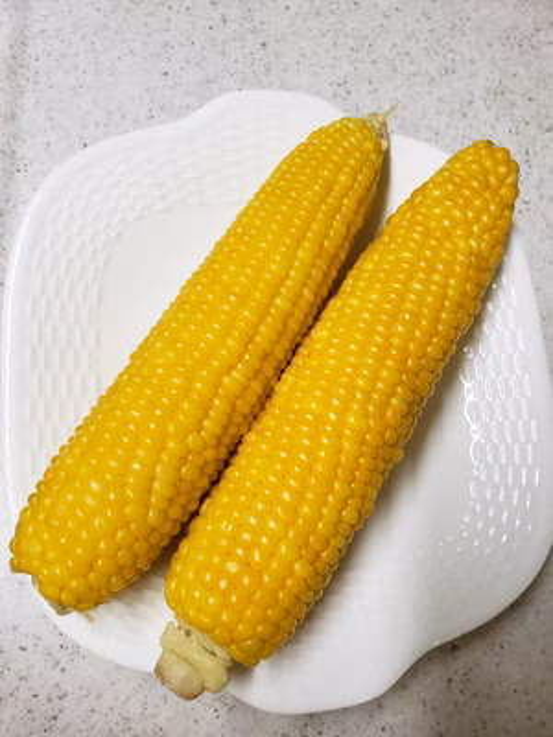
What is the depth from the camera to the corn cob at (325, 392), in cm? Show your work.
Edge pixels: (507, 149), (174, 693)
Actual span across the line of sight ≈ 22.6 cm
Span in pixels = √((507 - 174)² + (693 - 149)²) = 638 px
Focal length ≈ 550 px
Depth = focal length × actual span / span in pixels = 550 × 22.6 / 638 = 19.5 cm
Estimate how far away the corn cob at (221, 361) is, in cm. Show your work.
Edge pixels: (386, 134), (37, 592)
Actual span across the line of sight ≈ 21.0 cm
Span in pixels = √((386 - 37)² + (592 - 134)²) = 576 px
Depth = focal length × actual span / span in pixels = 550 × 21.0 / 576 = 20.1 cm
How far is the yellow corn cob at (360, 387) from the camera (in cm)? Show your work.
Edge pixels: (501, 146), (177, 693)
Actual span across the line of sight ≈ 22.5 cm
Span in pixels = √((501 - 177)² + (693 - 146)²) = 636 px
Depth = focal length × actual span / span in pixels = 550 × 22.5 / 636 = 19.5 cm
